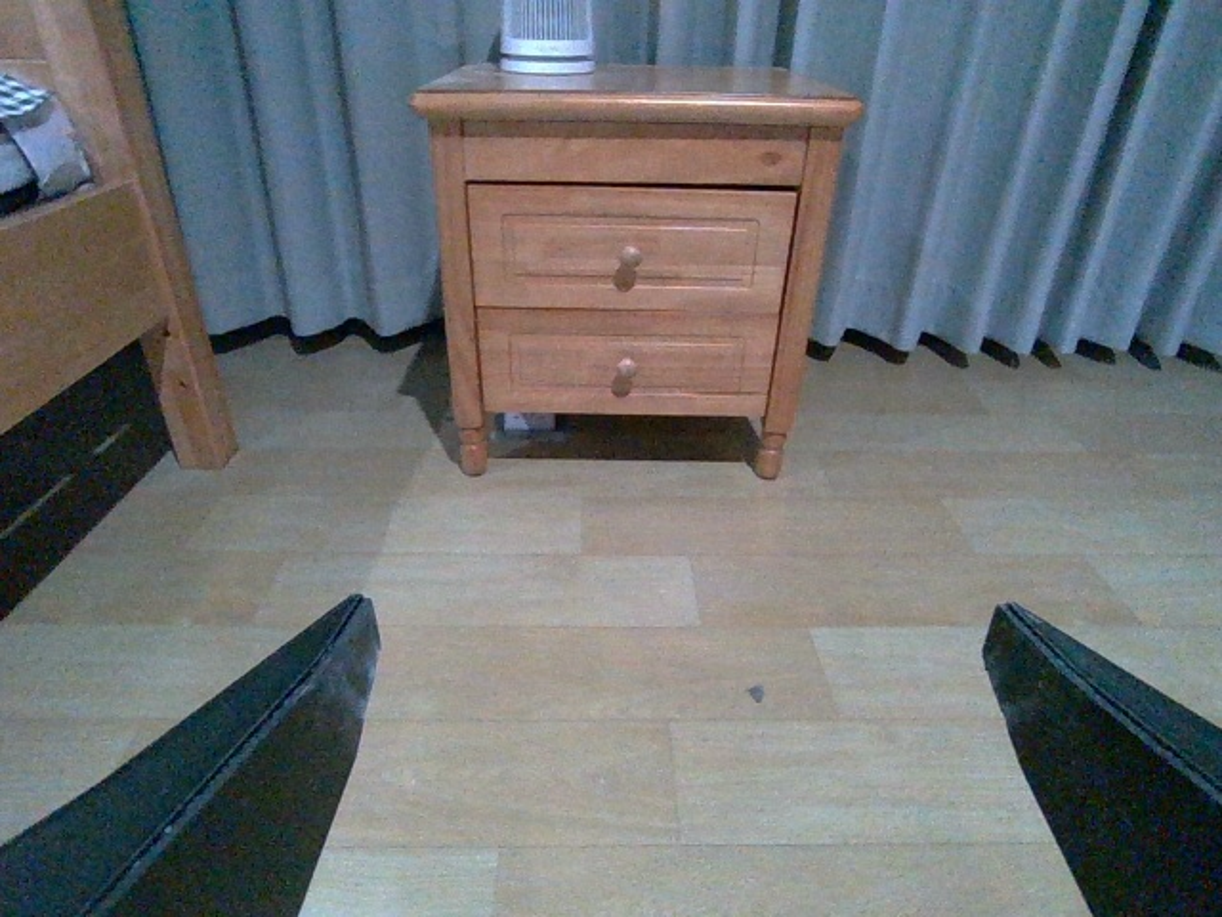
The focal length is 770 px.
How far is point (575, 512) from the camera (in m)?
1.014
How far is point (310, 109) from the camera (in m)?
1.104
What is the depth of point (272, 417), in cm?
120.1
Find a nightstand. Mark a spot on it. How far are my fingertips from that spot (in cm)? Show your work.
Where the fingertips would meet: pixel (677, 630), depth ≈ 10.2 cm
Nightstand: pixel (634, 214), depth ≈ 86.3 cm
Forward = object depth − fingertip depth = 86.3 − 10.2 = 76.1 cm
Right of the fingertips ≈ 1.9 cm
Down from the fingertips ≈ -31.0 cm
Total distance = √(forward² + right² + down²) = √(76.1² + 1.9² + (-31.0)²) = 82.2 cm
